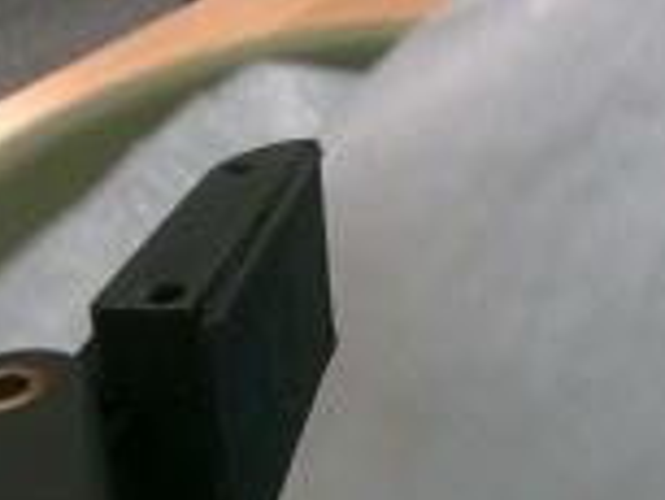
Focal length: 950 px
How much more distant from the viewpoint is the spot at (23, 210) than the spot at (202, 441) in millimetres? Answer: 115mm
How much more distant from the viewpoint is the spot at (254, 184) than the spot at (58, 493) in millimetres? Answer: 36mm
Estimate the camera's range to the spot at (262, 428). In millimetres, please. Answer: 91mm
Range to the spot at (297, 363) in millimetres? Answer: 102mm
How far is the spot at (254, 450) from where the picture was taken in millimetres? Answer: 89mm
